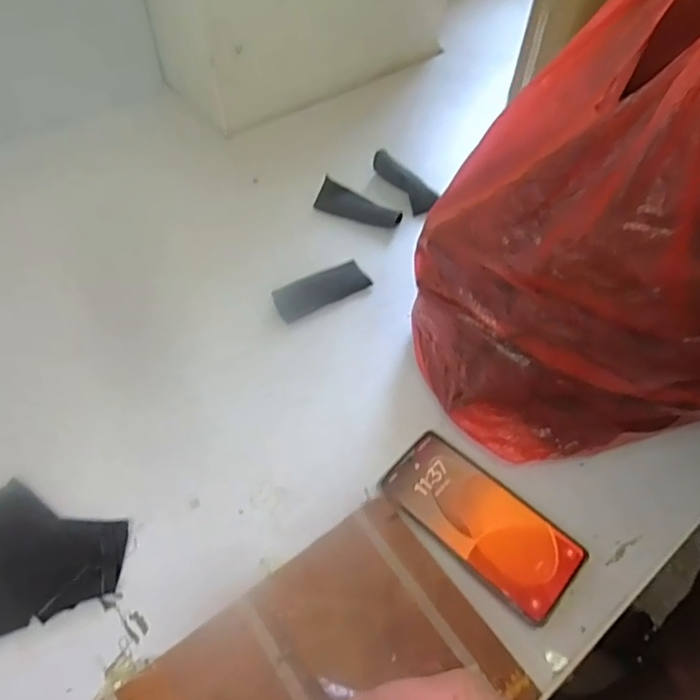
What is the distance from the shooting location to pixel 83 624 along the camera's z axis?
1.347 ft

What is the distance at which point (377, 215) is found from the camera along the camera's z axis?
0.663m

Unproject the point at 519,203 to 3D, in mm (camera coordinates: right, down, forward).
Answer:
(108, -93, 357)

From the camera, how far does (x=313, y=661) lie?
39.1 centimetres

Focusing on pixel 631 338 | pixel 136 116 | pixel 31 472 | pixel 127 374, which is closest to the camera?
pixel 631 338

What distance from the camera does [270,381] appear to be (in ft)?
1.796

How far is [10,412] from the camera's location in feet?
1.701

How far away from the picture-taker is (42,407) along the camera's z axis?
52.6 centimetres

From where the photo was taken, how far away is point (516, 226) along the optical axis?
0.364 m

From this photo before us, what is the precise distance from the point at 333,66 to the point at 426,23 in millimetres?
155

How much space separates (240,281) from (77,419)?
0.221 m

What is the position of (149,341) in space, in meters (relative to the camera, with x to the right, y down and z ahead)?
(-0.208, -0.009, 0.582)

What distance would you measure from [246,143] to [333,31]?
8.44 inches

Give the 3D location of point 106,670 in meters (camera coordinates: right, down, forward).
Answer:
(-0.173, 0.227, 0.397)

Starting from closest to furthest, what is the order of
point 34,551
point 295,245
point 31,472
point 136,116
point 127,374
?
point 34,551, point 31,472, point 127,374, point 295,245, point 136,116

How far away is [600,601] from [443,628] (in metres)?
0.128

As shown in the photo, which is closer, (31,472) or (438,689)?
(438,689)

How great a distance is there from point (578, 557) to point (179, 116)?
807 millimetres

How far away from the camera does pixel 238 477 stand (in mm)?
485

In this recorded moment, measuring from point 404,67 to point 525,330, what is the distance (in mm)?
648

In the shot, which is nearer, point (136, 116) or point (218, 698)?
point (218, 698)

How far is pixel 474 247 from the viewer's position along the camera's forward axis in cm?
40.1

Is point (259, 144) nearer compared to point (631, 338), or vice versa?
point (631, 338)
